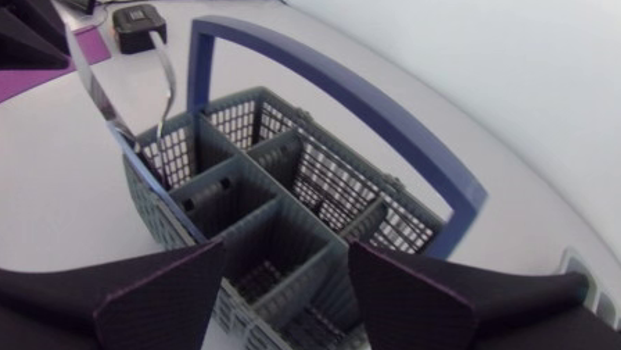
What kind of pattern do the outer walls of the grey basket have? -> They have an open lattice of small slots, like a grid.
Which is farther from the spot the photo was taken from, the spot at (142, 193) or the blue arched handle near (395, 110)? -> spot at (142, 193)
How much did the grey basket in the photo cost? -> Can't tell from the photo.
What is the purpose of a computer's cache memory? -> It keeps frequently used data close to the processor so it can be reached faster.
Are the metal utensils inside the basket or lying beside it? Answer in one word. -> Inside
